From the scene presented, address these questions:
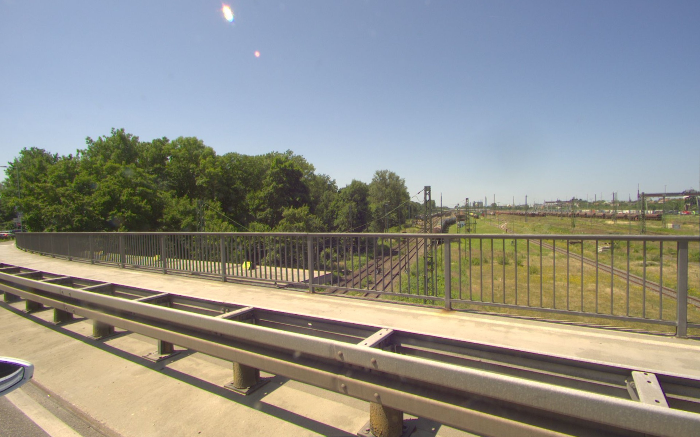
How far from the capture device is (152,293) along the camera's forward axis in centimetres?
662

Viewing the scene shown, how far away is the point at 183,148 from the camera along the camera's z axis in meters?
65.7

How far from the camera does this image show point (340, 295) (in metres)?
43.3

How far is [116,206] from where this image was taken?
133 ft

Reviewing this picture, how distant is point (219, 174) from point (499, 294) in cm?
5369

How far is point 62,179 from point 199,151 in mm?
23610

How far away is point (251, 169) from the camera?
74.7m

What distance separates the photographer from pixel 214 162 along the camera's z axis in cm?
6716

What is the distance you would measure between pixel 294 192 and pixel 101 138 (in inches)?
1337

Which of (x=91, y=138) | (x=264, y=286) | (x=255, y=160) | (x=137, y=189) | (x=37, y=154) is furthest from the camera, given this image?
(x=255, y=160)

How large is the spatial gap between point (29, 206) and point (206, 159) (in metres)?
31.4

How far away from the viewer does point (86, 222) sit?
37071 millimetres

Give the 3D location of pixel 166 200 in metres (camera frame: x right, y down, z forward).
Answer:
(-25.78, -3.33, 50.18)

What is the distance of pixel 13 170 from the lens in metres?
46.3

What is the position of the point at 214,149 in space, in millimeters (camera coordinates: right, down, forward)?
(-25749, -13695, 67766)

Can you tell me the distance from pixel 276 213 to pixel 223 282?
60785 mm

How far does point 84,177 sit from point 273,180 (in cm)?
3122

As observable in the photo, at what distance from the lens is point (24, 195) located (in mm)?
40081

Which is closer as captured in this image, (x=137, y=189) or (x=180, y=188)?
(x=137, y=189)

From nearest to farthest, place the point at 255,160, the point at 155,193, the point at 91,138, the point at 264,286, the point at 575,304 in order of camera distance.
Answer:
the point at 264,286, the point at 575,304, the point at 155,193, the point at 91,138, the point at 255,160

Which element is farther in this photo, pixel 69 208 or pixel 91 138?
pixel 91 138

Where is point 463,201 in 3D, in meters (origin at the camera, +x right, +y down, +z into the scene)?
(19.83, -4.04, 62.88)

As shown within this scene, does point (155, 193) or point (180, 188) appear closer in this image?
point (155, 193)
